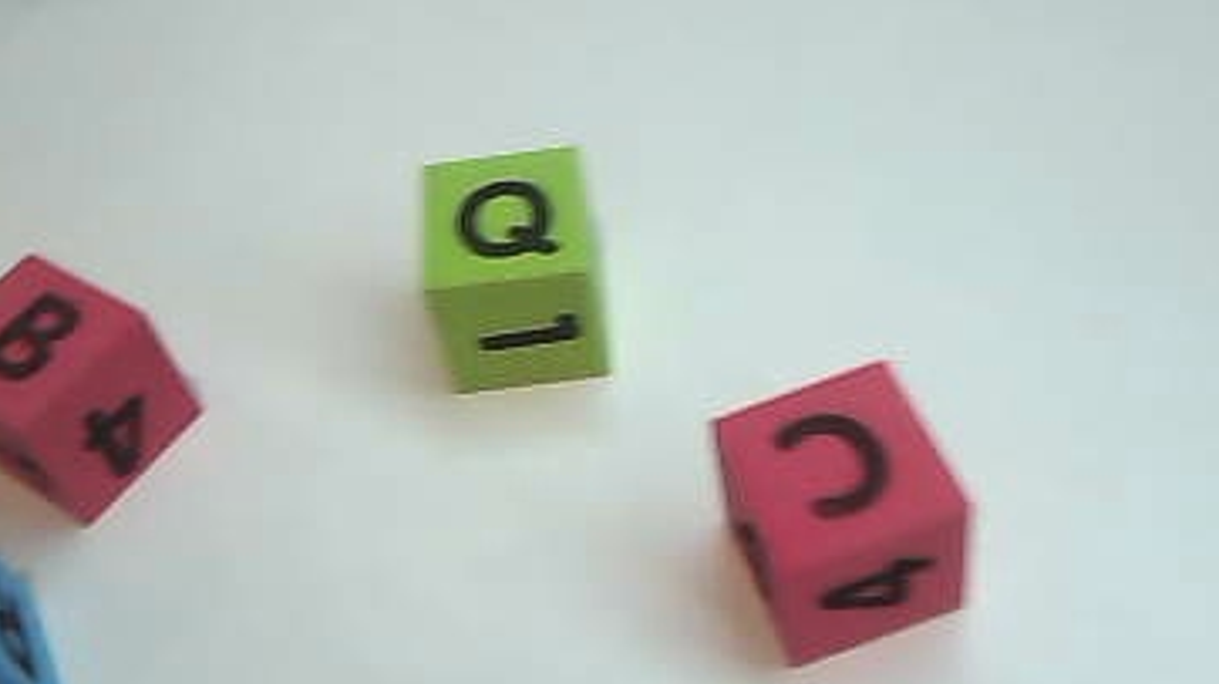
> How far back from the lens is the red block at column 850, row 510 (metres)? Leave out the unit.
0.376
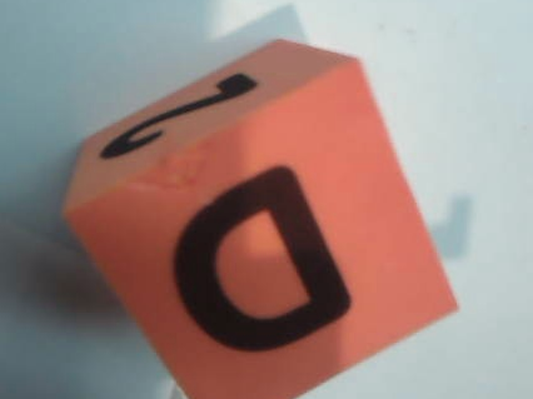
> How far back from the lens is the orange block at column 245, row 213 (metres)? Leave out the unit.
0.090
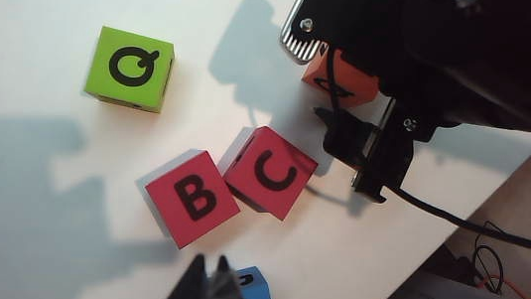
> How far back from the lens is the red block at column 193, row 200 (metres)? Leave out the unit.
0.321
